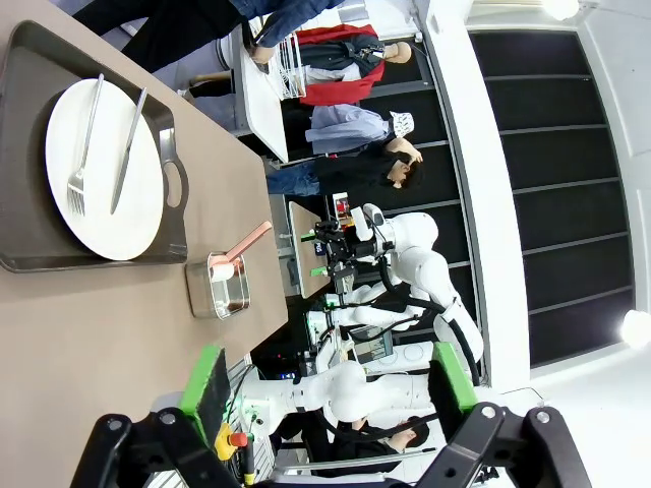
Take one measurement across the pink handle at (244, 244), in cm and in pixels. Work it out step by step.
Actual size ≈ 12.3 cm
Endpoints: (218, 263), (271, 225)
Size in the image = √((271 − 218)² + (263 − 225)²) = 65 px
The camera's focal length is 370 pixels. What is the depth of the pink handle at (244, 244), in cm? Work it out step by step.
Depth = focal length × actual size / size in the image = 370 × 12.3 / 65 = 70.0 cm
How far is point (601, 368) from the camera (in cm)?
367.4
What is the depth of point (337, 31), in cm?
214.2
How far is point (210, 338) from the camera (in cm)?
69.0
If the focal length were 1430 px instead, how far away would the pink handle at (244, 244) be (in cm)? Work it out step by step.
Depth = focal length × actual size / size in the image = 1430 × 12.3 / 65 = 270.6 cm
